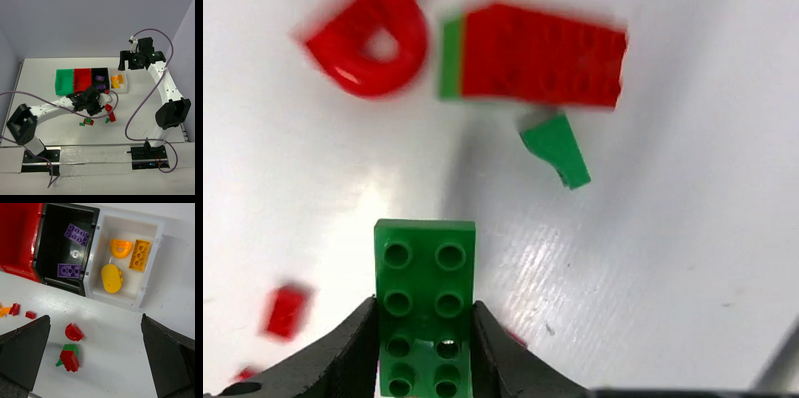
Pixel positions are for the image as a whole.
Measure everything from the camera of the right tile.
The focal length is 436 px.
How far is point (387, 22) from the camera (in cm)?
17.6
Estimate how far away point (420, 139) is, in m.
0.200
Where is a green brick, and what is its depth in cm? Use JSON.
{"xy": [425, 266], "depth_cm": 13.6}
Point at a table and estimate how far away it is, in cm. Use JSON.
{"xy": [666, 276], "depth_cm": 21.0}
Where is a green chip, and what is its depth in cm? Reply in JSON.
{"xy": [558, 149], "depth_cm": 18.5}
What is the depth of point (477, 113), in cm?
19.5
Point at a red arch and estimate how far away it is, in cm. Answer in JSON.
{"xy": [365, 44], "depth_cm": 18.1}
